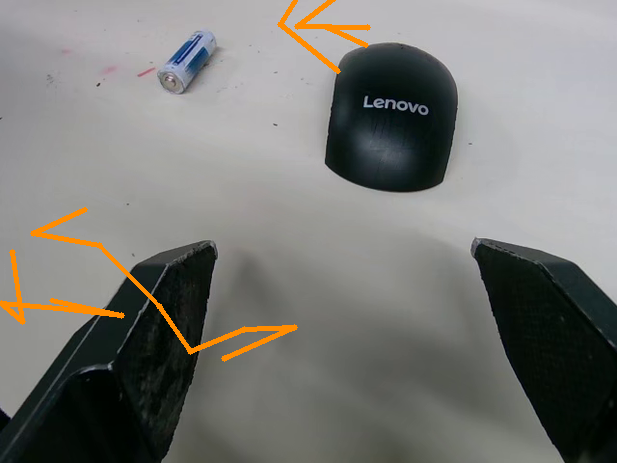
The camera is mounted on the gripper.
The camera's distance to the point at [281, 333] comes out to 10 cm.
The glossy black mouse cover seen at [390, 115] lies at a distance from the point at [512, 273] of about 8 cm.
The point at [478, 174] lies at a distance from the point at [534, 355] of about 9 cm.
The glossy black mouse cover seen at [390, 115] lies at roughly 14 cm from the camera.
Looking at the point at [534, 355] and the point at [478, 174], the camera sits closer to the point at [534, 355].
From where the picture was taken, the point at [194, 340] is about 9 cm away.
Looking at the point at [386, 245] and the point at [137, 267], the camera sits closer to the point at [137, 267].
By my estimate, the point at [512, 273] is 8 cm from the camera.
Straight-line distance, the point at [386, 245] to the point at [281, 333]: 5 cm.
